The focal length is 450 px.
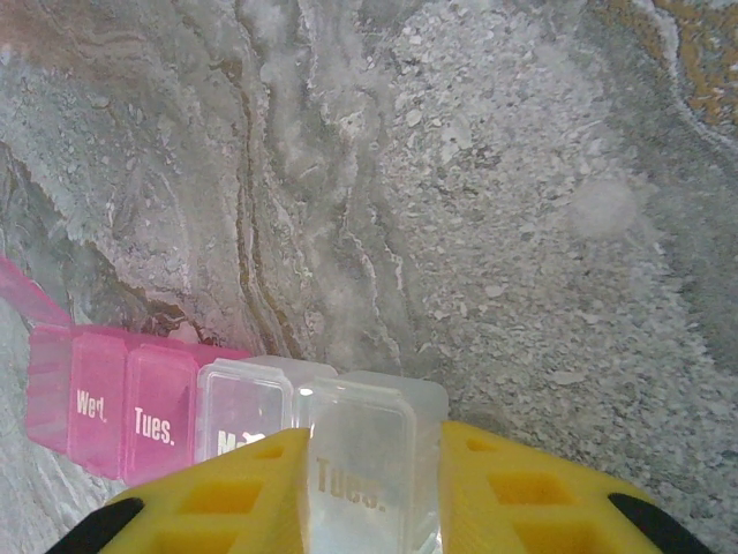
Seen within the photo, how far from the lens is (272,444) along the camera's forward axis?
0.082 m

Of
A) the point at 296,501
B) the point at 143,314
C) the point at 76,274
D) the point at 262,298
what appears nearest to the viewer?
the point at 296,501

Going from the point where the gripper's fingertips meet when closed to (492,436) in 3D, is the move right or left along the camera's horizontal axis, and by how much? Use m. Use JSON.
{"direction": "right", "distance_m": 0.022}

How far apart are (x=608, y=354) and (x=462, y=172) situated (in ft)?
0.161

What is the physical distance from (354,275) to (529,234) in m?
0.044

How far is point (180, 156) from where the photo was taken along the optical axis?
0.489 ft

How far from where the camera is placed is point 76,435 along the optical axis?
13.6 cm

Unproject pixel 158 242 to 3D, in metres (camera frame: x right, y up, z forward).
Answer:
(-0.073, 0.012, 0.154)

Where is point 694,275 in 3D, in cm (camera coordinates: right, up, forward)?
(5.9, 0.0, 8.1)

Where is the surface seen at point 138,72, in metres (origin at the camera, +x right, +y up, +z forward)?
(-0.084, 0.074, 0.161)

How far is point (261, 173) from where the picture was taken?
0.432 ft

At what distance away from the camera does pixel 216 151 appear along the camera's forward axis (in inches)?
5.55

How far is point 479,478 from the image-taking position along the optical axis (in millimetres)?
68

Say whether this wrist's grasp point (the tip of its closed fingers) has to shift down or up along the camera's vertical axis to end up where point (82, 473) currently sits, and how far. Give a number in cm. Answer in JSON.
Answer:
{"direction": "down", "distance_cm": 4.1}

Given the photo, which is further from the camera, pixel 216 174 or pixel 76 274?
pixel 76 274

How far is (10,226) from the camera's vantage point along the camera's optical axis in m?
0.204

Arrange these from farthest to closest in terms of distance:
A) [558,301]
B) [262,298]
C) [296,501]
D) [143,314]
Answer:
[143,314] > [262,298] > [558,301] > [296,501]

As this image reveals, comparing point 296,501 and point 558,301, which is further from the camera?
point 558,301

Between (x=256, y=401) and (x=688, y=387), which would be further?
(x=256, y=401)

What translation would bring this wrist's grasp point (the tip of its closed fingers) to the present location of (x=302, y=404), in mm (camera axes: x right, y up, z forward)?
(-16, 8, 3)

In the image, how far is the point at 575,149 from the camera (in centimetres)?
9.1

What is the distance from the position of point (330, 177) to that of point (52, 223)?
0.139 meters

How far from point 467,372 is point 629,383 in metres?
0.032

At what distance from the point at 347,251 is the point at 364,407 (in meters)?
0.043

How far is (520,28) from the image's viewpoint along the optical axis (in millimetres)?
97

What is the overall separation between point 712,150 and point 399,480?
3.30 inches

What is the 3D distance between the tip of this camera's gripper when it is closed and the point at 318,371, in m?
0.023
